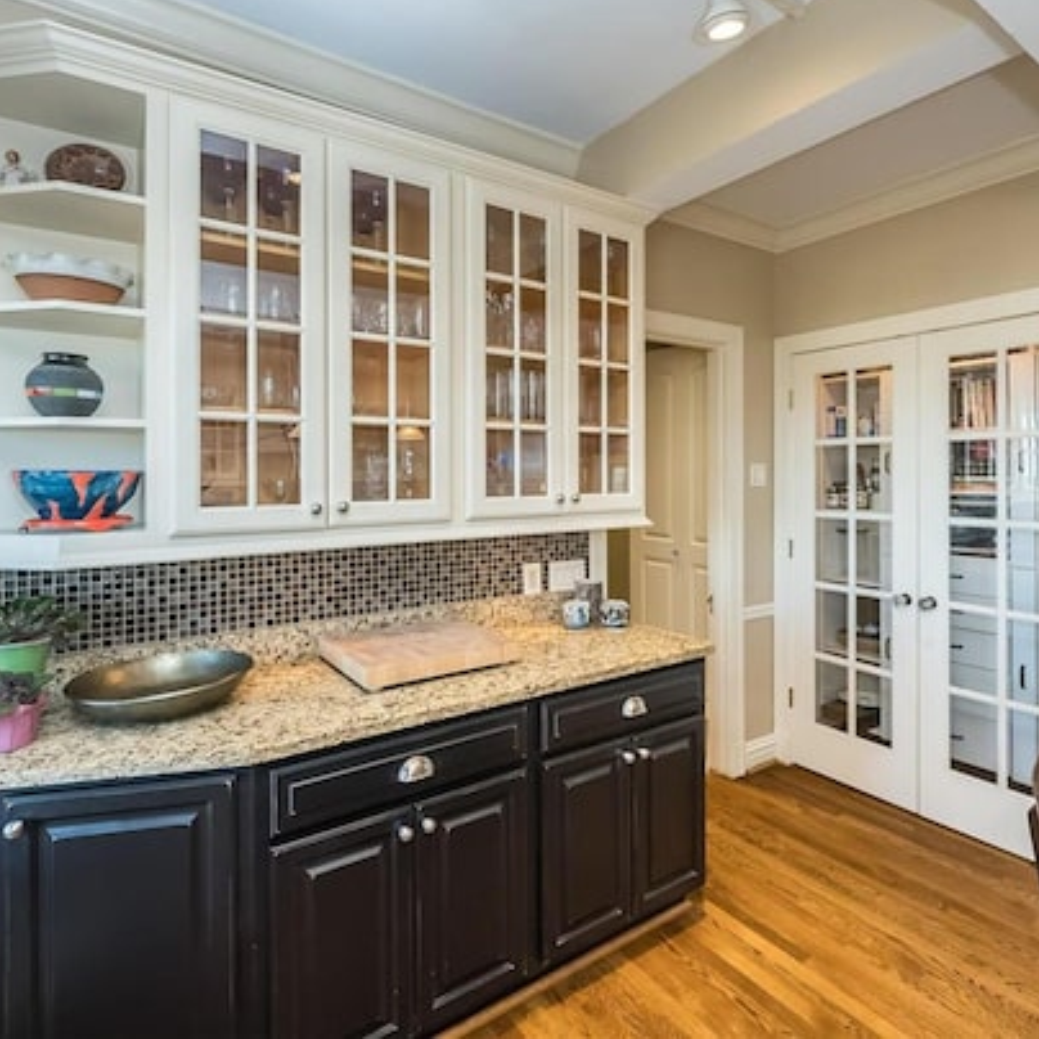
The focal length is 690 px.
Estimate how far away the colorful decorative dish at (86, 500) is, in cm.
167.3
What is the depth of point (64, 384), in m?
1.666
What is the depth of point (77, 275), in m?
1.660
